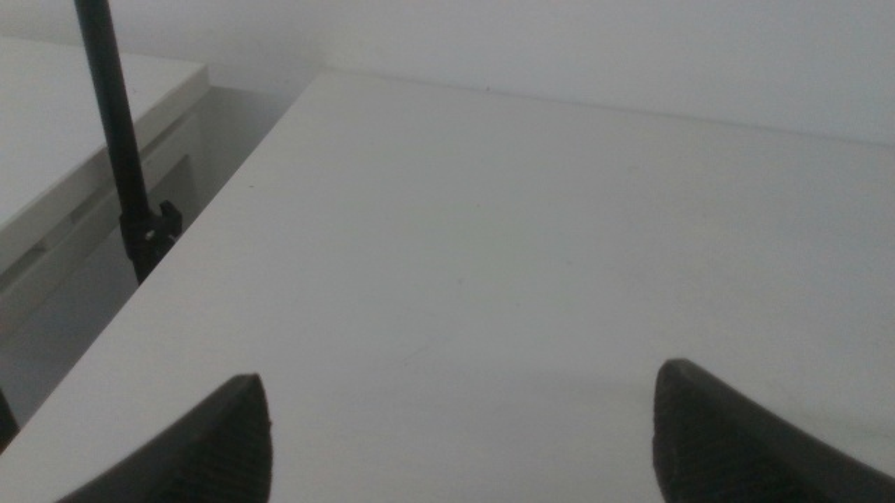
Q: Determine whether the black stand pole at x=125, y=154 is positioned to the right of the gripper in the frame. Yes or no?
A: No
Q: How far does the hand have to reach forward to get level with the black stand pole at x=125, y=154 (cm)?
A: The black stand pole at x=125, y=154 lies ahead of the gripper tips, along the gripper axis, by 31.9 centimetres.
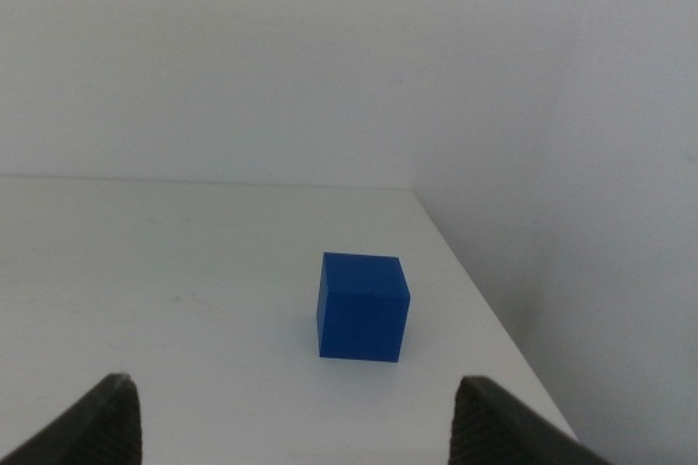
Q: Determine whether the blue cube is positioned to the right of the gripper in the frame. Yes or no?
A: Yes
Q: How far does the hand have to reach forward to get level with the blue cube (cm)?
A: The blue cube lies ahead of the gripper tips, along the gripper axis, by 23.7 centimetres.
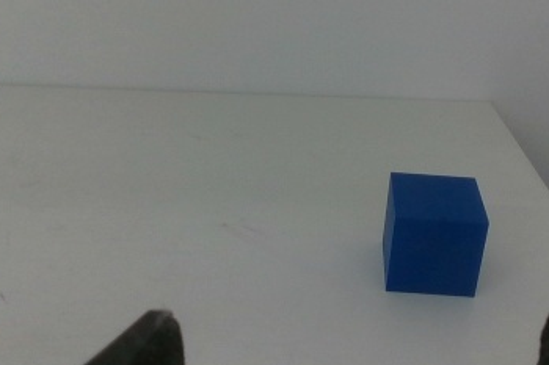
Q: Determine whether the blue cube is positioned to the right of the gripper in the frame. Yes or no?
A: Yes
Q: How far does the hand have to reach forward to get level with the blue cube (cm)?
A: The blue cube lies ahead of the gripper tips, along the gripper axis, by 23.7 centimetres.
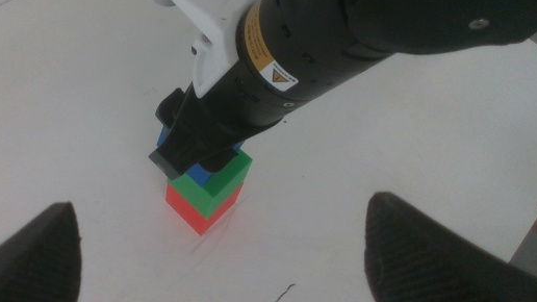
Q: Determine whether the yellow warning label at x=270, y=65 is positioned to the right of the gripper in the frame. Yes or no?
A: Yes
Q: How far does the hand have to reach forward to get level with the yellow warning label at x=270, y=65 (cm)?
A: The yellow warning label at x=270, y=65 lies ahead of the gripper tips, along the gripper axis, by 10.6 centimetres.
